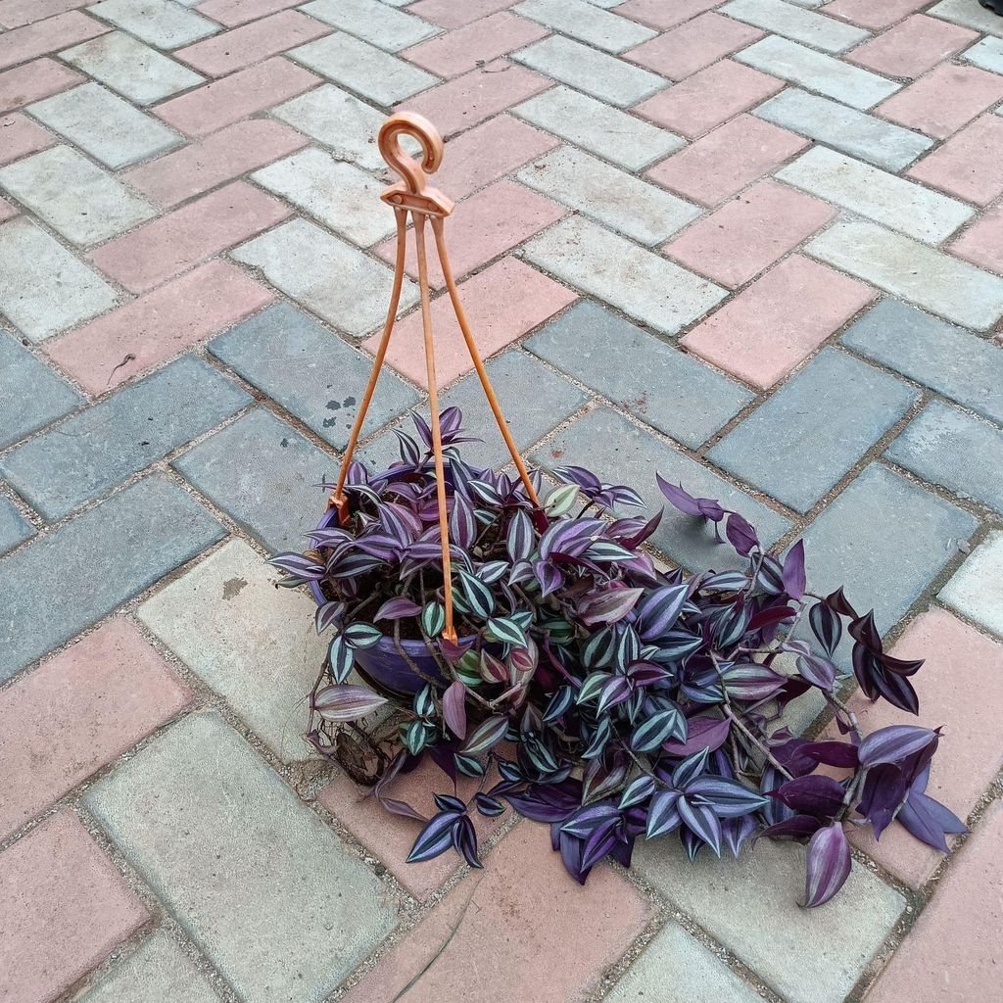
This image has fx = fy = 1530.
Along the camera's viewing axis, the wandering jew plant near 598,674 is 97.2 cm out.
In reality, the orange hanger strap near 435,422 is 0.5 cm wide.
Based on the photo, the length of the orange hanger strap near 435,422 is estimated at 25.2 cm.
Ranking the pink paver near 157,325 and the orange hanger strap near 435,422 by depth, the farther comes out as the pink paver.
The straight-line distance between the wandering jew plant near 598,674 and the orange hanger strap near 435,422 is 19.3 cm.
